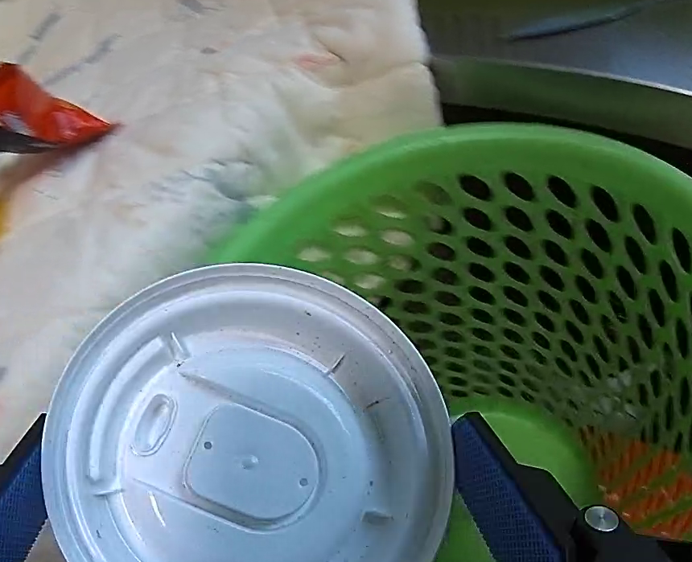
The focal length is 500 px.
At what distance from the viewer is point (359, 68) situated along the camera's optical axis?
24.3cm

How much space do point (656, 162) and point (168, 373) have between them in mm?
220

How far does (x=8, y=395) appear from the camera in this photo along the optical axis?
0.150 m

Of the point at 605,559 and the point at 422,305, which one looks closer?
the point at 605,559

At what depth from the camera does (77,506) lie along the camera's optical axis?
0.280ft

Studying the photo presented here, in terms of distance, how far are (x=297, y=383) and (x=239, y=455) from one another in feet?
0.067

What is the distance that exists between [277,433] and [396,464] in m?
0.027

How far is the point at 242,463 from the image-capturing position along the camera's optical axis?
0.331 feet

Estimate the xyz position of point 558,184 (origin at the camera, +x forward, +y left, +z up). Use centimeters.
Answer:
(23.5, -11.0, 4.8)

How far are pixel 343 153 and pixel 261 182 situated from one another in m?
0.051

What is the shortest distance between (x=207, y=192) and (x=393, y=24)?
0.133 metres

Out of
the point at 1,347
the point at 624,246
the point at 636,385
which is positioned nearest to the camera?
the point at 1,347

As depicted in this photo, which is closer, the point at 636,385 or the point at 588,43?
the point at 588,43

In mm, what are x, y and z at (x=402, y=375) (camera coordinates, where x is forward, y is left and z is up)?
(107, -13, -21)

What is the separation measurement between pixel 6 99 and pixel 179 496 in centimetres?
18.8

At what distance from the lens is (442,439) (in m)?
0.104

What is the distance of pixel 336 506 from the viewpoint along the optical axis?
0.101 m

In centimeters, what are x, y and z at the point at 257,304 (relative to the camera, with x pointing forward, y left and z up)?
(10.7, 1.9, -0.5)

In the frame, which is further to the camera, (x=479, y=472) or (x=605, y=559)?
(x=479, y=472)

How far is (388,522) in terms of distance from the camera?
10.0 centimetres

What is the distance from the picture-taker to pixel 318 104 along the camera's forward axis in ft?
0.806

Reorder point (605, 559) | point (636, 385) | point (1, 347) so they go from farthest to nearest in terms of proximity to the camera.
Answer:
point (636, 385) → point (1, 347) → point (605, 559)

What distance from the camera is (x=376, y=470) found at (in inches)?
4.12
